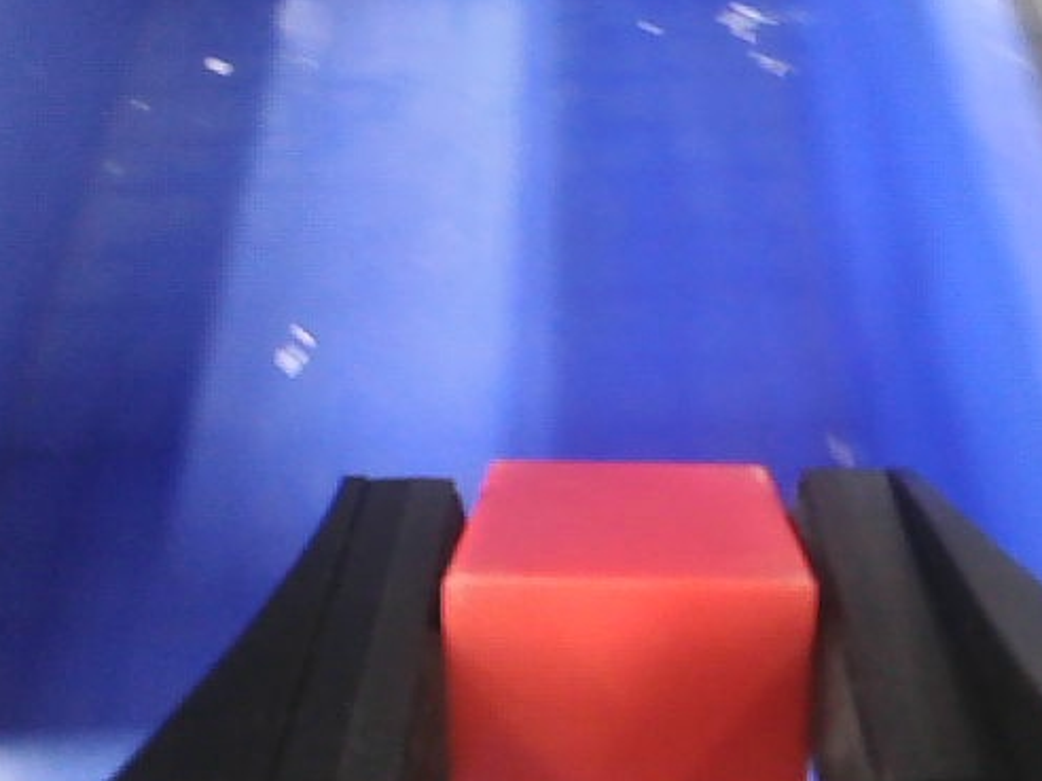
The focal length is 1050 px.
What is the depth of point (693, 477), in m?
0.115
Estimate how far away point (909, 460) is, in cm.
33.8
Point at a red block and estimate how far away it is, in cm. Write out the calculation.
Location: (630, 636)
Edges: (443, 631), (816, 631)
Size in the image = 816 − 443 = 373 px
Real size ≈ 3.3 cm
Depth = focal length × real size / size in the image = 1050 × 3.3 / 373 = 9.3 cm
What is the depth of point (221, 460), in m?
0.371
